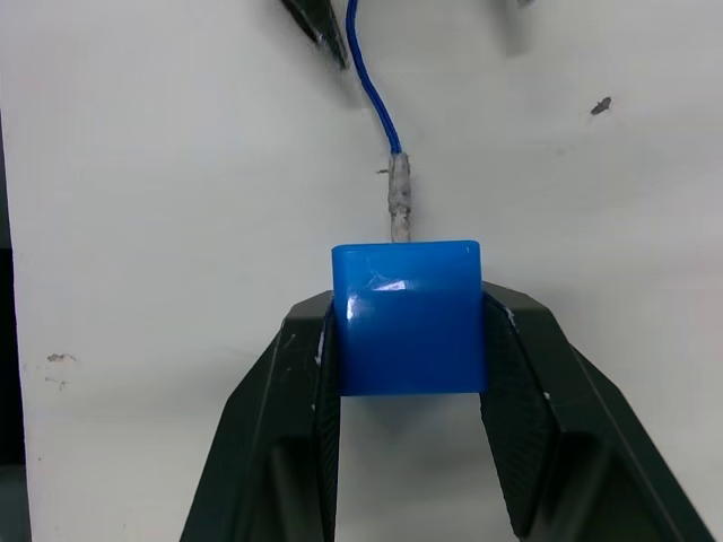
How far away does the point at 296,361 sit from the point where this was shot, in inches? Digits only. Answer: 3
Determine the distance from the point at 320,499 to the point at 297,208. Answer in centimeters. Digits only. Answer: 7
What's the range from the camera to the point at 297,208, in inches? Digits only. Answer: 5
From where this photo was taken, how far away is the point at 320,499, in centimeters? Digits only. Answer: 7
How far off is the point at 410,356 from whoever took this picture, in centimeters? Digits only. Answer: 8
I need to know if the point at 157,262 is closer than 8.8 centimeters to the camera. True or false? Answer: False
